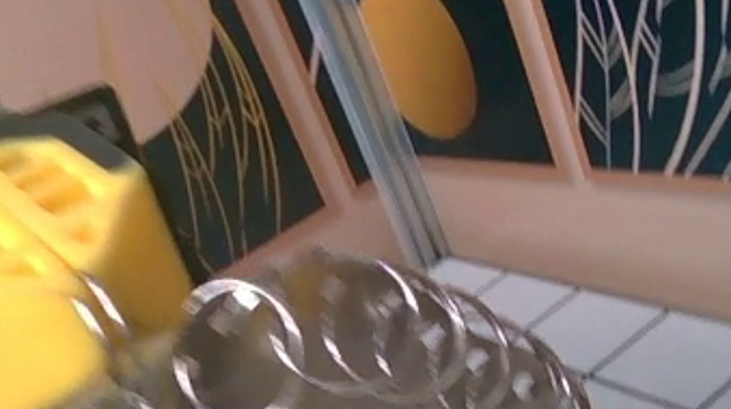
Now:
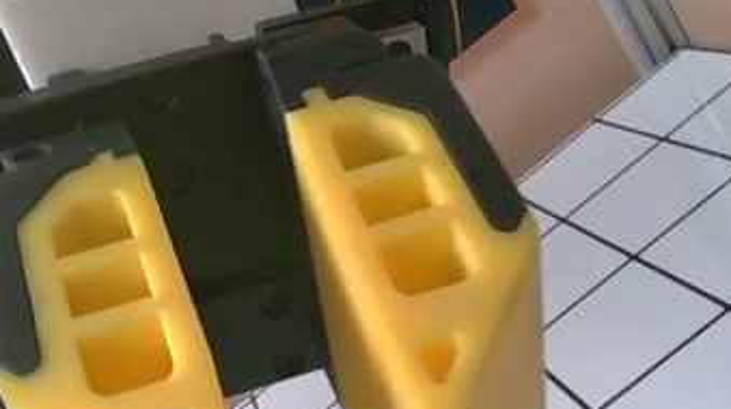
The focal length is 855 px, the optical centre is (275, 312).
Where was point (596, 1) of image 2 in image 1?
[384, 210]
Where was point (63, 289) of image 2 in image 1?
moved
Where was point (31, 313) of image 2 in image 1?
moved
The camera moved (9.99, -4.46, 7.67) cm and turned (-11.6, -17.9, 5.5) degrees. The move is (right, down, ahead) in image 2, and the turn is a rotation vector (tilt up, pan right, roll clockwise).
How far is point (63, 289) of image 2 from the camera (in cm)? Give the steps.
Match in image 1: it moved, so can't triangulate
Depth by eye ≈ 11.2 cm
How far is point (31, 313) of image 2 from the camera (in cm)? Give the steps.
Match in image 1: it moved, so can't triangulate
Depth by eye ≈ 10.9 cm
